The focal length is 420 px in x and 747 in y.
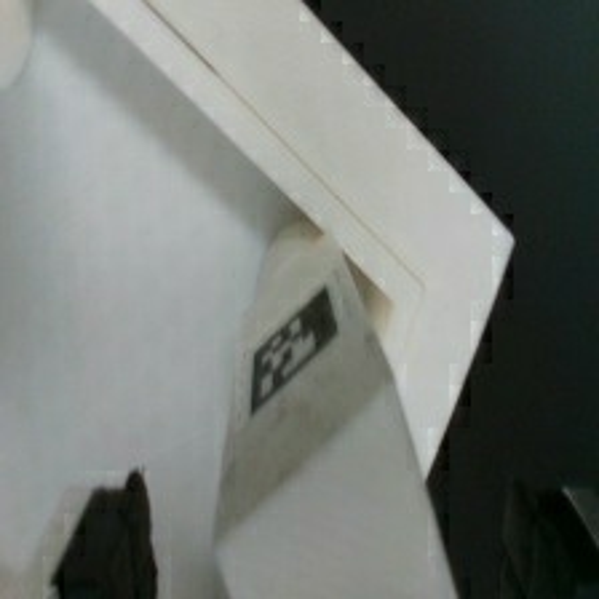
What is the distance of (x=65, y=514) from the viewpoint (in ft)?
0.244

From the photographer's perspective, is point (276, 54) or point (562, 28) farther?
point (562, 28)

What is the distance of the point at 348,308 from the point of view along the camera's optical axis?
91 mm

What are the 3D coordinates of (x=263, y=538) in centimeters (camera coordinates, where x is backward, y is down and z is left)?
(-6.7, 2.2, 0.6)

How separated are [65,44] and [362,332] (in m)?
0.112

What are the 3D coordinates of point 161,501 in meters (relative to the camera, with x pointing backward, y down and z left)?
(-0.160, 0.044, 0.054)

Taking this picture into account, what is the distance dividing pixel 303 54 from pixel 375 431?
71 millimetres

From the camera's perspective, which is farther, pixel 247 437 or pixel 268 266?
pixel 268 266

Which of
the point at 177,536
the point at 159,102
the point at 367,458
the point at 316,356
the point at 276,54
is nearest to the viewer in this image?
the point at 367,458

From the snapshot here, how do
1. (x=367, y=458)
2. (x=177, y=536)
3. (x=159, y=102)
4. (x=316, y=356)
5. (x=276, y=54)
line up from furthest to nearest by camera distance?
(x=177, y=536)
(x=159, y=102)
(x=276, y=54)
(x=316, y=356)
(x=367, y=458)

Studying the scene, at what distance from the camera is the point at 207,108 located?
11.6 cm

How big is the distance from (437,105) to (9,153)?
143 millimetres

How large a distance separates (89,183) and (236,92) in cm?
5.9

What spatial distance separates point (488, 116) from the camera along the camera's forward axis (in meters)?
0.151

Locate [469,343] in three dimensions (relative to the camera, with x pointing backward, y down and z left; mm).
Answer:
(-132, 9, -52)

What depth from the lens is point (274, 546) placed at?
6.7 cm

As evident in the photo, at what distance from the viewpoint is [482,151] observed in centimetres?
15.3

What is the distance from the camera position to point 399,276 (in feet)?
0.417

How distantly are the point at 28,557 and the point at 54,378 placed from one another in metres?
0.044

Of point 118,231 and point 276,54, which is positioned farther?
point 118,231

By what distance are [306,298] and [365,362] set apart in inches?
1.51

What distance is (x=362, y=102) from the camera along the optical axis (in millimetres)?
118

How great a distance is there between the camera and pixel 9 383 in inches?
5.84
